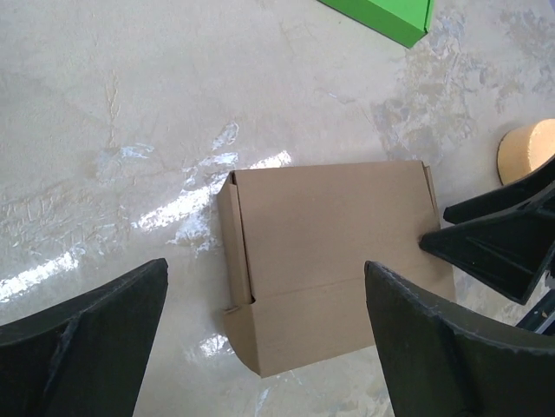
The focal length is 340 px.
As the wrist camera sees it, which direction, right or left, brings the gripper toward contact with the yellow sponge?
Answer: right
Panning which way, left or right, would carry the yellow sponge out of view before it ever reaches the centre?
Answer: left
